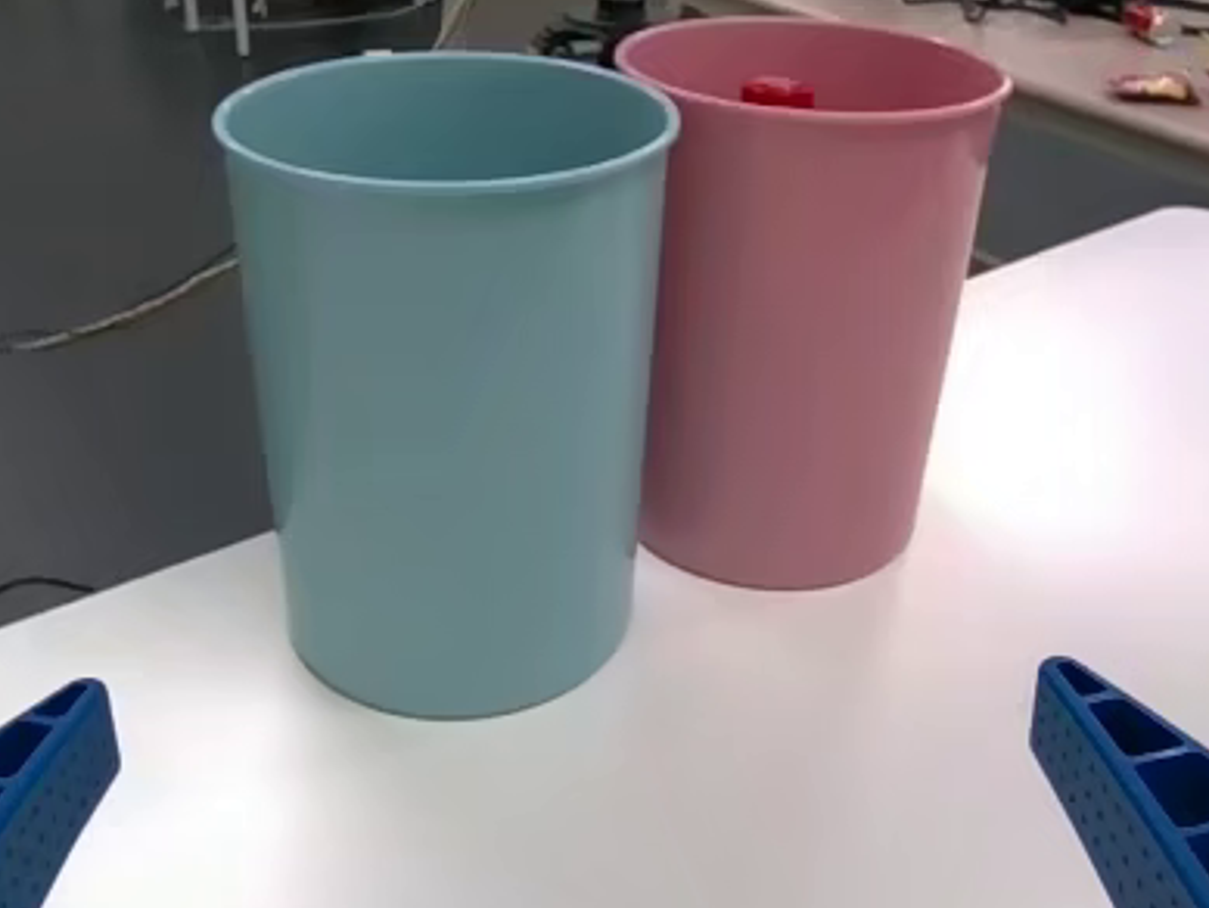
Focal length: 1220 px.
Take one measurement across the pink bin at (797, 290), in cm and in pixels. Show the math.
Real size ≈ 26.8 cm
Edge pixels: (811, 20), (811, 589)
Size in pixels = 589 - 20 = 569 px
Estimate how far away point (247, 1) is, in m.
5.359
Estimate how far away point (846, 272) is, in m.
0.474
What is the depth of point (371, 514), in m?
0.432
